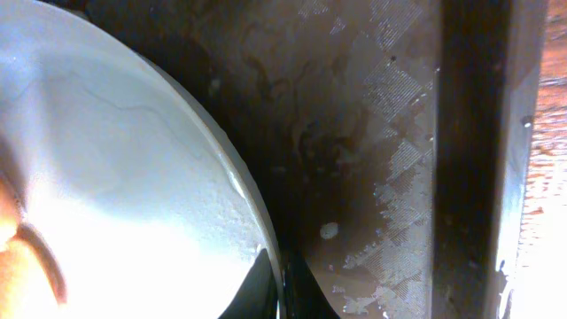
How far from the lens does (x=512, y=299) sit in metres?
0.082

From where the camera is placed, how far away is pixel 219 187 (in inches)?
3.94

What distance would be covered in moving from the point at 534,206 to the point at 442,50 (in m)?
0.047

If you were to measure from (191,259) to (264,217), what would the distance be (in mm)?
40

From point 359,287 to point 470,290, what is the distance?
3.3cm

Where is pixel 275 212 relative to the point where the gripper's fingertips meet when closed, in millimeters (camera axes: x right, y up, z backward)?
(-1, 16, -4)

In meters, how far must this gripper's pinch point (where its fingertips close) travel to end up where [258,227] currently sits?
0.014

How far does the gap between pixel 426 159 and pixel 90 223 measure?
0.133m

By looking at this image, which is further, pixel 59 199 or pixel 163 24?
pixel 59 199

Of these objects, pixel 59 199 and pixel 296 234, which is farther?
pixel 59 199

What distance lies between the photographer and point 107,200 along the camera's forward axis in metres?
0.118

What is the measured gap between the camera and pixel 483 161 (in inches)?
2.94

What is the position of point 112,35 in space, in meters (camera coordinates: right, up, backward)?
(-0.059, 0.043, -0.099)

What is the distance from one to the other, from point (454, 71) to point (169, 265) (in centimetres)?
11.9

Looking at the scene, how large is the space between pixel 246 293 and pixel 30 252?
0.130 metres

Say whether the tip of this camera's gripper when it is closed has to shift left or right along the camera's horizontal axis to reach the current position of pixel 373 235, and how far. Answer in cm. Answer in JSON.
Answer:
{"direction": "right", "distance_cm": 2.9}

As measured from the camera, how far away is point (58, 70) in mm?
108

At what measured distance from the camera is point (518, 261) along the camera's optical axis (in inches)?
3.11

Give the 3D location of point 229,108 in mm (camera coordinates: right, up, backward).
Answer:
(-17, 16, -93)

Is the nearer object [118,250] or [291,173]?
[291,173]

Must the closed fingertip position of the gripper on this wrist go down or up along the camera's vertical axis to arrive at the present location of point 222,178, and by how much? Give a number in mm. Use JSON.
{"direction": "up", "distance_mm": 28}

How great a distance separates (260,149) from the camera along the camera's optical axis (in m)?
0.094

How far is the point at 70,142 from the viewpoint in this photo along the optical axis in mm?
116

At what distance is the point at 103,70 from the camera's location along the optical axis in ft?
0.337

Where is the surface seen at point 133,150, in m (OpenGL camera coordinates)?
(-0.056, 0.003, -0.108)
